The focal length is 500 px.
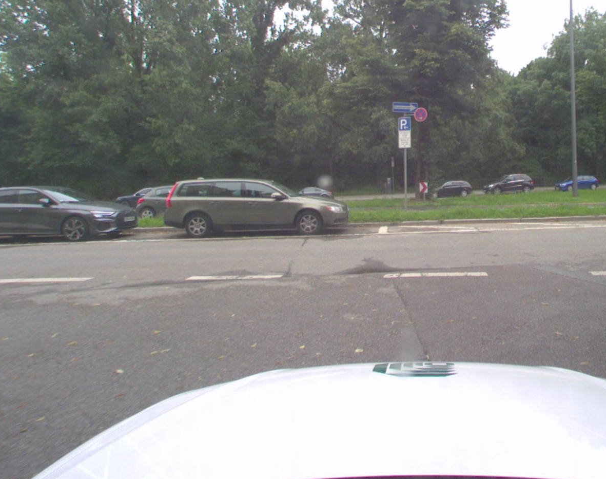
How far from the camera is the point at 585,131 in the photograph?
149 ft

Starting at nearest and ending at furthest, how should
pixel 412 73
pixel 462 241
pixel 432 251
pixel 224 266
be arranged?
pixel 224 266 → pixel 432 251 → pixel 462 241 → pixel 412 73

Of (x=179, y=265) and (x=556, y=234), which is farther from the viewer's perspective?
(x=556, y=234)

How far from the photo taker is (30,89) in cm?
4332

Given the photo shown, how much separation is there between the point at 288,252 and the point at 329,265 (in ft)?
6.13

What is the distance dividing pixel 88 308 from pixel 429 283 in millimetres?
4316

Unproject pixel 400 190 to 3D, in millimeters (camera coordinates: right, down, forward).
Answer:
(10106, -4858, 49776)

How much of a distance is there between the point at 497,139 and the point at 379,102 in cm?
2638

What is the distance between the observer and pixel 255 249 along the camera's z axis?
11.5 metres

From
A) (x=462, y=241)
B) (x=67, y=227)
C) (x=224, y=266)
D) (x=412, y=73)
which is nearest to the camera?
(x=224, y=266)

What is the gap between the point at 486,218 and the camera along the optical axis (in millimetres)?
14443

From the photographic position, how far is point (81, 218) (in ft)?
46.0

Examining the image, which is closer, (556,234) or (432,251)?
(432,251)

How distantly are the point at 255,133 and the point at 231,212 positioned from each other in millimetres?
41795

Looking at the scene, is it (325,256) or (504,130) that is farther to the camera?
(504,130)

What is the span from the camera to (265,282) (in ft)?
25.3

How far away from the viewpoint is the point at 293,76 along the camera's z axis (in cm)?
5047

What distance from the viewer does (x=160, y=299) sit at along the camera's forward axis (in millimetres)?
7055

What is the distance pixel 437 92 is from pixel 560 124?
34.8 meters

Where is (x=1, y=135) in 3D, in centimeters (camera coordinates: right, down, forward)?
(-2558, -935, 4926)

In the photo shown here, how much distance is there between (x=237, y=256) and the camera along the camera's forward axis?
1064 cm

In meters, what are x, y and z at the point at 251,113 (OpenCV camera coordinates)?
(-4.75, -12.28, 49.82)

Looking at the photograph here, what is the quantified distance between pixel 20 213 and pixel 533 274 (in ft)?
41.2
